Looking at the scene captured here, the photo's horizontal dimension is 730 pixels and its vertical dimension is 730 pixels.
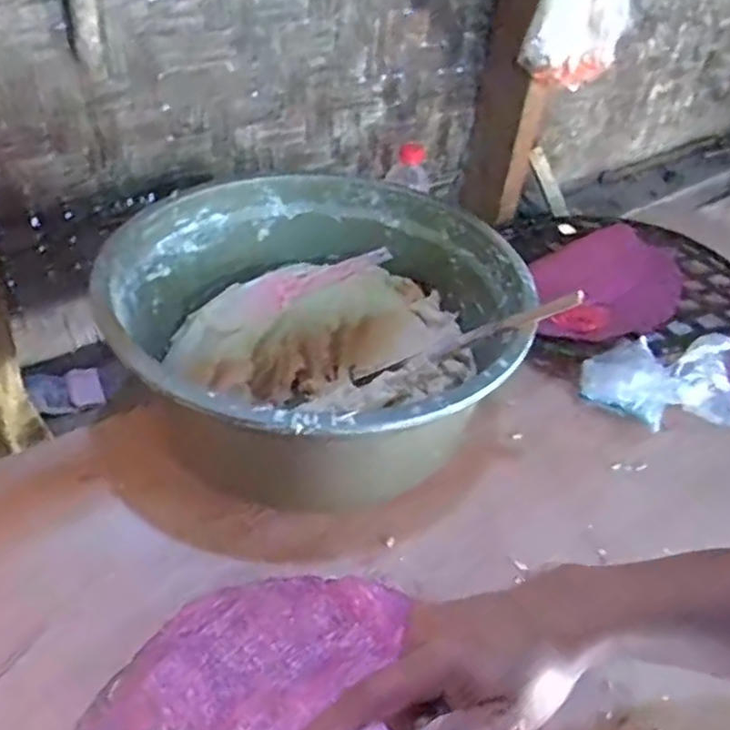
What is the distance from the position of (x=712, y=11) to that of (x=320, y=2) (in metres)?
0.809

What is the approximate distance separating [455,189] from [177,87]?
0.510 meters

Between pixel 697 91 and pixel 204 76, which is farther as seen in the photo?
pixel 697 91

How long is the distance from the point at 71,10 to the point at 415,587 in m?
0.736

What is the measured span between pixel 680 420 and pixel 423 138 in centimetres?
58.3

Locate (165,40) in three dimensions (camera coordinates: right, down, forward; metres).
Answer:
(-0.213, -0.348, 0.788)

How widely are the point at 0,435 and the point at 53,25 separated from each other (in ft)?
1.320

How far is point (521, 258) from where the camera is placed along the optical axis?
3.880 ft

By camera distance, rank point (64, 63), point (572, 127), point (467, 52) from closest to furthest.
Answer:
1. point (64, 63)
2. point (467, 52)
3. point (572, 127)

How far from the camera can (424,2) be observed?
3.118 ft

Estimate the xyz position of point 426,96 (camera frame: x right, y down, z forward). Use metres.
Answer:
(0.090, -0.386, 1.035)

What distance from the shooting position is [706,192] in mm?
1537

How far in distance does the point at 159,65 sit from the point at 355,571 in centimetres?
63.2

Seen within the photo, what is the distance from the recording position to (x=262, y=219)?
0.996 m

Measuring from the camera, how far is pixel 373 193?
107.3 cm

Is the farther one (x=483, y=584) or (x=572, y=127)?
(x=572, y=127)

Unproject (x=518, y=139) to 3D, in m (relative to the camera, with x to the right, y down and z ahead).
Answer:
(0.239, -0.350, 1.103)

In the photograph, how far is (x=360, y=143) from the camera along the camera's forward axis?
1.029 m

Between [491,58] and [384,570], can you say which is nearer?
[384,570]

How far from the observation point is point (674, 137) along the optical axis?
4.693 ft

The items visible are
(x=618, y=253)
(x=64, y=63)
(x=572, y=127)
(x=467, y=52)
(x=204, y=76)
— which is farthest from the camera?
(x=572, y=127)

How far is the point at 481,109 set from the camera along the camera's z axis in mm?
1081

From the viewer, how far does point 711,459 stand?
0.761m
